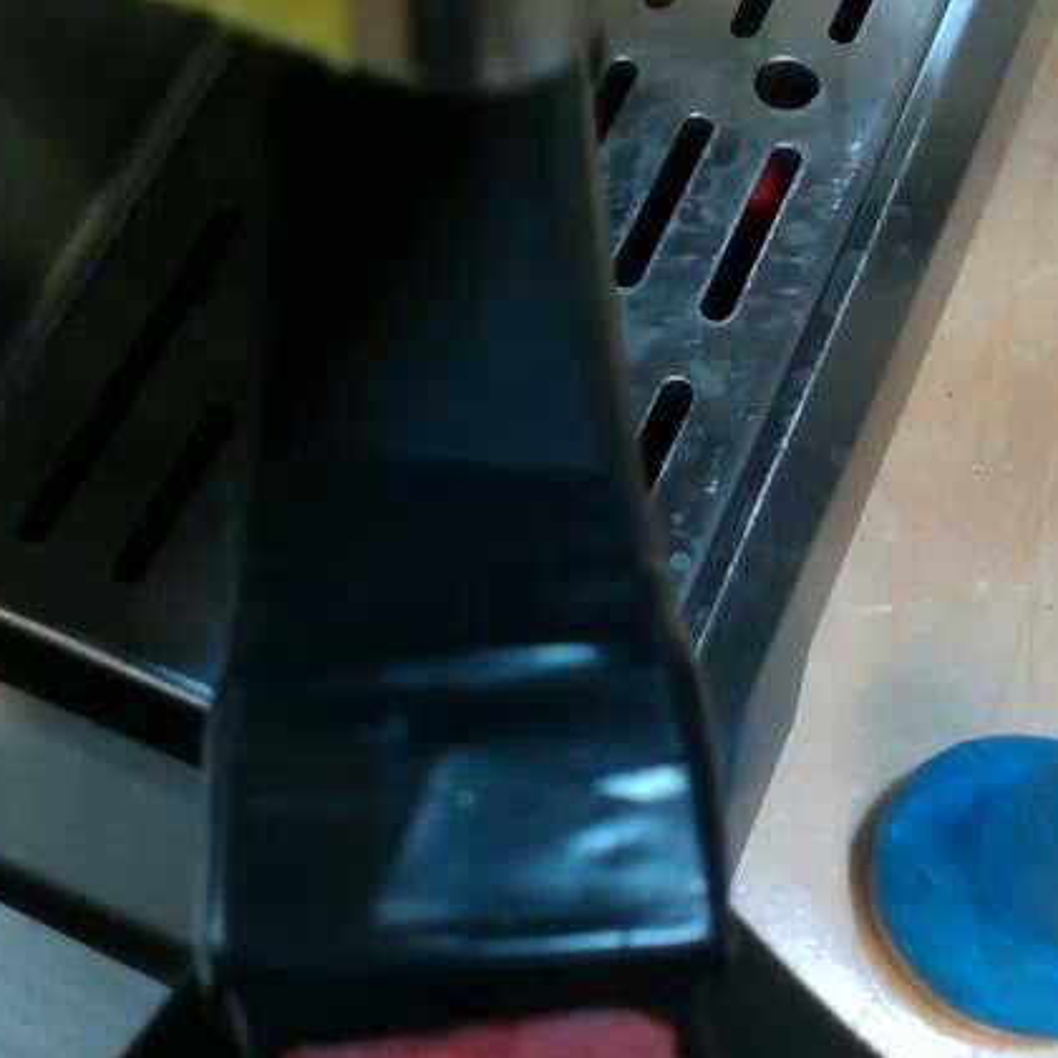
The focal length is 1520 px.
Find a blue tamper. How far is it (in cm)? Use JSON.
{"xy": [1039, 860], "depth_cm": 22.6}
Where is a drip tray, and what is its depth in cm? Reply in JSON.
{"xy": [787, 205], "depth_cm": 25.7}
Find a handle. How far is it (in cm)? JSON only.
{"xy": [459, 608], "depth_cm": 8.5}
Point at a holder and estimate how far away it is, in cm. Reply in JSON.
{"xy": [484, 16], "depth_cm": 10.4}
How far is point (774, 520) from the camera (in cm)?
23.6
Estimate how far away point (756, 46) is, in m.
0.271
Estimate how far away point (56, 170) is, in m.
0.242
